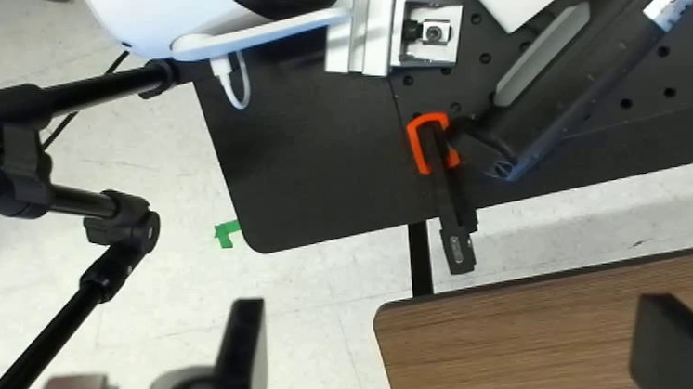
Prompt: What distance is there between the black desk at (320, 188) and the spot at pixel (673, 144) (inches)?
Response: 9.9 in.

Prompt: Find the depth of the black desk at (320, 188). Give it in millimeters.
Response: 531 mm.

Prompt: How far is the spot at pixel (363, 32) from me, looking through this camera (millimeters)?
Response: 455 mm.

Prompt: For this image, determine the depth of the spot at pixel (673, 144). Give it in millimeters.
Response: 465 mm.

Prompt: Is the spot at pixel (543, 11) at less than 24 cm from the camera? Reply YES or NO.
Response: NO.

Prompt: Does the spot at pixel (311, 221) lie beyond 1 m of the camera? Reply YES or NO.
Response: NO.

